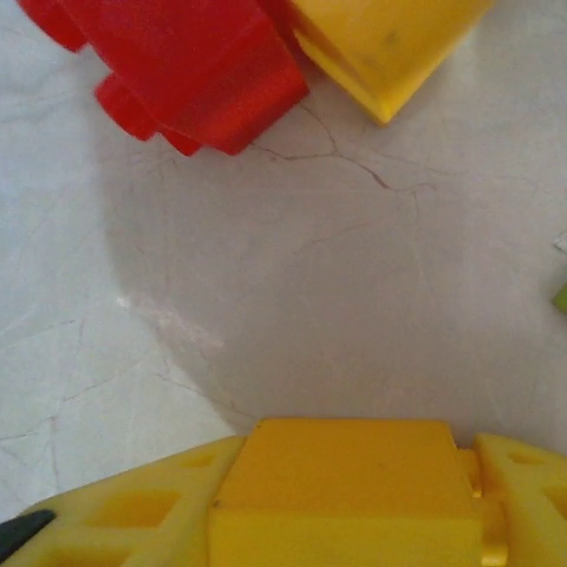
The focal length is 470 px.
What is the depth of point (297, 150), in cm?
8.8
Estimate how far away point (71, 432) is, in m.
0.099
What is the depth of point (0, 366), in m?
0.098
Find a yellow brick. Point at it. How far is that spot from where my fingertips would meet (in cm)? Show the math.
Where the fingertips would meet: pixel (361, 460), depth ~ 9.3 cm
Yellow brick: pixel (341, 467), depth ~ 7.4 cm
Forward = object depth - fingertip depth = 7.4 - 9.3 = -1.9 cm
Right of the fingertips ~ -0.3 cm
Down from the fingertips ~ -0.6 cm
Distance = sqrt(forward**2 + right**2 + down**2) = sqrt((-1.9)**2 + (-0.3)**2 + (-0.6)**2) = 2.0 cm
